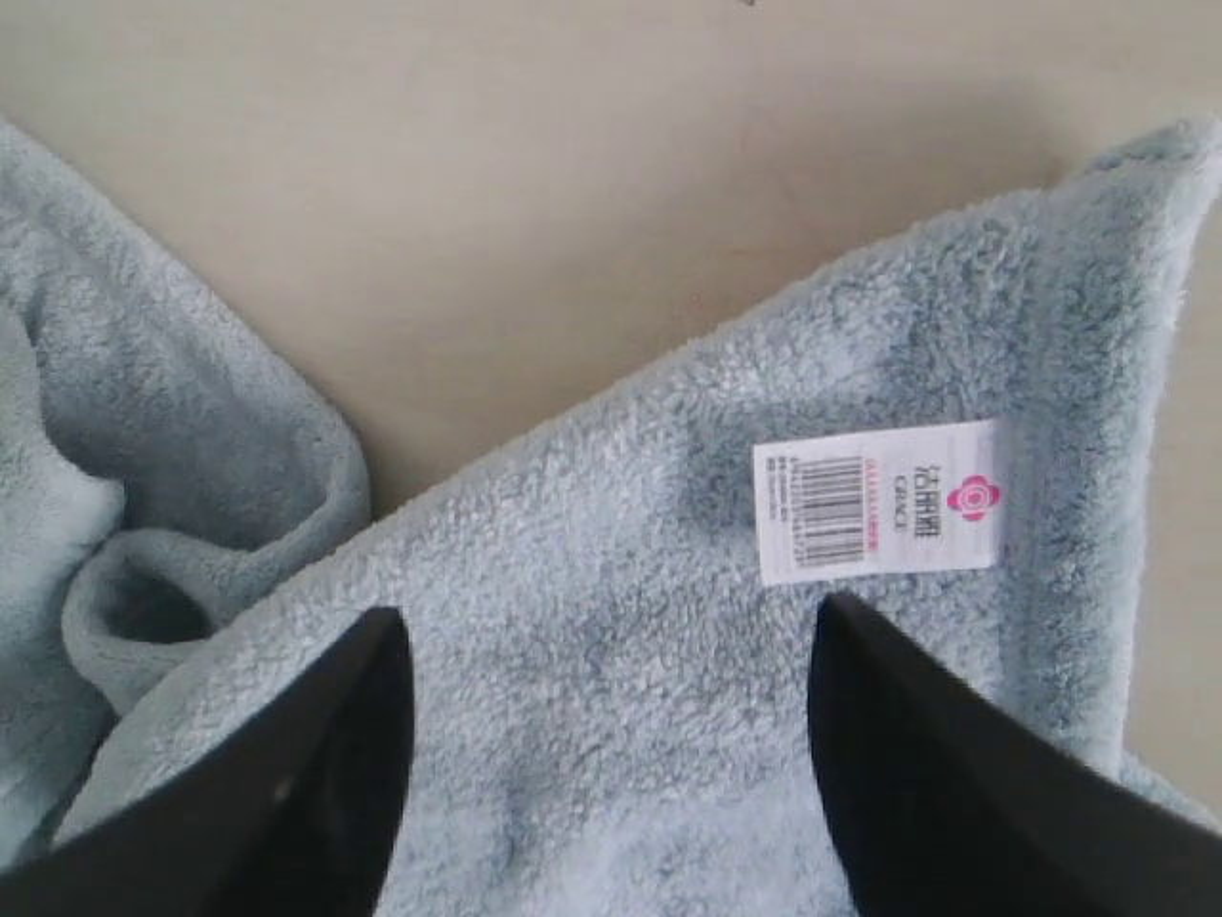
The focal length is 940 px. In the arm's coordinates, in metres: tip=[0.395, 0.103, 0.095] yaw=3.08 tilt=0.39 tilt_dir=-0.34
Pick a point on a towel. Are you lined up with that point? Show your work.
Towel: pixel (176, 472)
Where the gripper would land: (774, 466)
Gap right in the image ≈ -0.160 m
Gap up in the image ≈ -0.019 m
Image right, in the arm's axes = (cos(yaw), sin(yaw)) = (cos(3.08), sin(3.08)) = (-0.998, 0.062)
Image up, in the arm's axes = (-sin(yaw), cos(yaw)) = (-0.062, -0.998)
Move = gap right × image right + gap up × image up = -0.160 × (-0.998, 0.062) + (-0.019) × (-0.062, -0.998) = (0.161, 0.009) m
New position = tip + move = (0.395, 0.103) + (0.161, 0.009) = (0.556, 0.112) m
Length of the move = √(0.161² + 0.009²) = 0.161 m
Lined up (within 0.02 m)? 0.161 ≥ 0.02, so no
